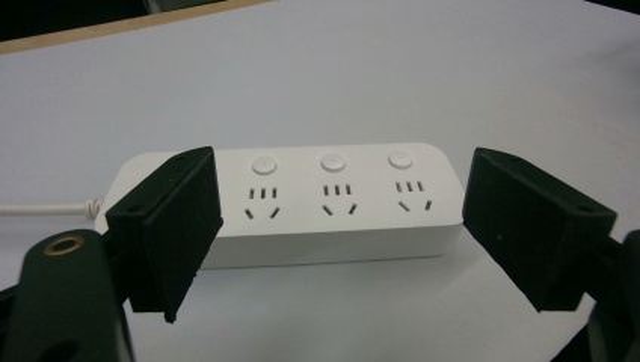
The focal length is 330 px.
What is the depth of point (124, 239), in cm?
7.0
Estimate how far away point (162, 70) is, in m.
0.35
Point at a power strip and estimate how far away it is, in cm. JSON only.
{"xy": [332, 204], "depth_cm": 18.3}
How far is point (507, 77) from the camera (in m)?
0.34
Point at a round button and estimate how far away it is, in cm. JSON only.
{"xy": [264, 165], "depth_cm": 20.2}
